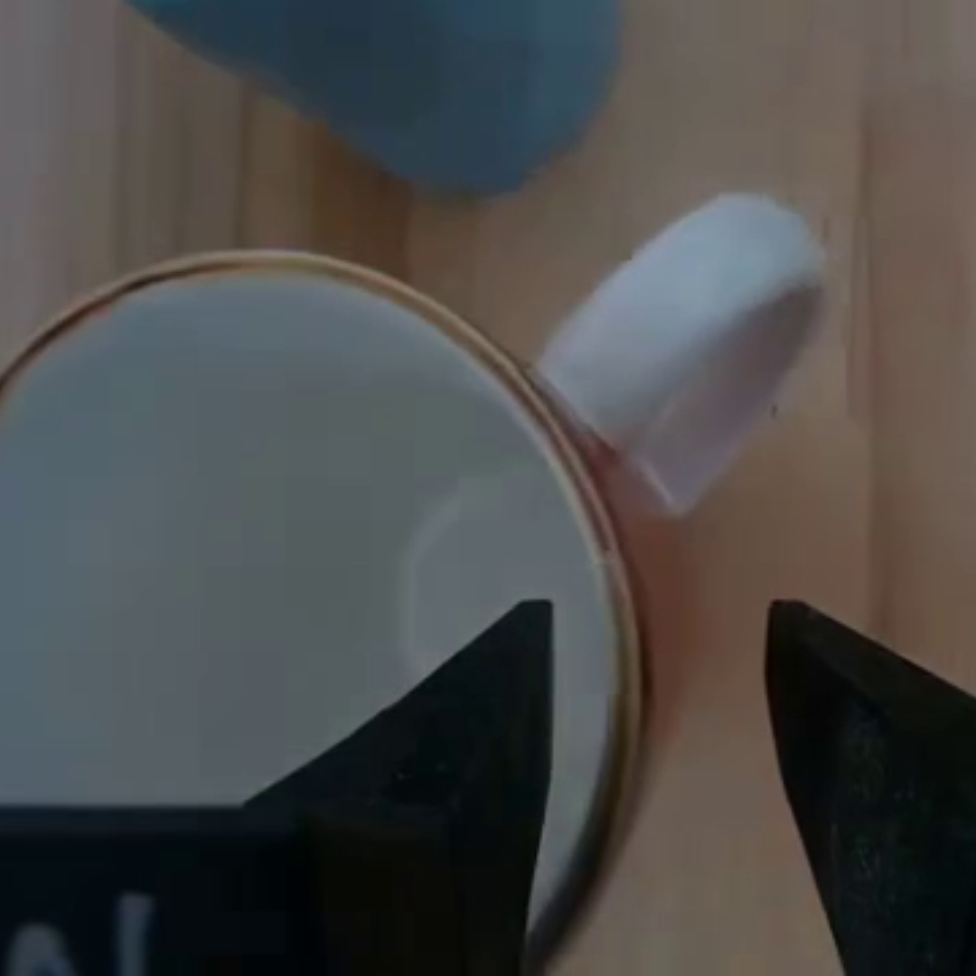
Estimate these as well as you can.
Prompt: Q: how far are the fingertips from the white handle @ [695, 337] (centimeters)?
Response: The fingertips are 3.8 centimetres from the white handle @ [695, 337].

